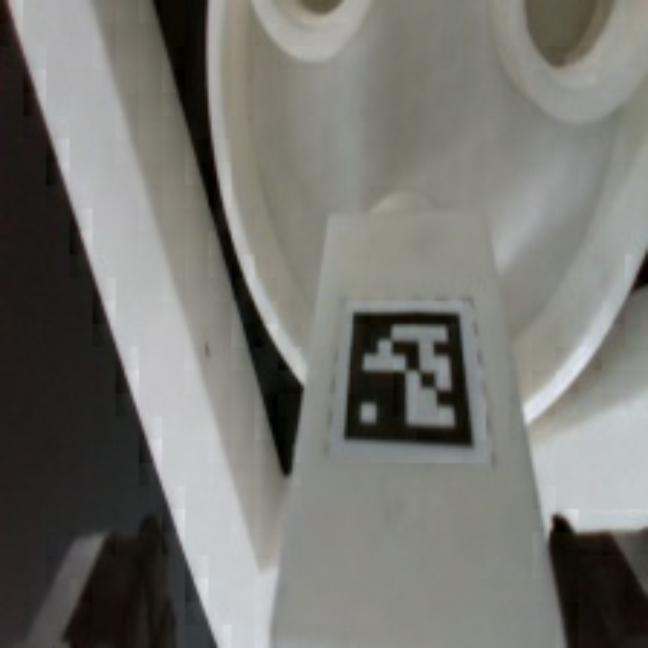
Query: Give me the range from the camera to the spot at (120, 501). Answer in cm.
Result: 16.9 centimeters
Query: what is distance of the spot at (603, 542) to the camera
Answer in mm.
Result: 74 millimeters
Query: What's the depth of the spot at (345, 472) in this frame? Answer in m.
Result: 0.070 meters
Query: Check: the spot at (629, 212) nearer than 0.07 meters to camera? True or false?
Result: false
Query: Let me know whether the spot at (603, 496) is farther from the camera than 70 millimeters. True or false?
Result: true
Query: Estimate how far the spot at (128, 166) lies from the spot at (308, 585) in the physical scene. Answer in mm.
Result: 80 millimeters
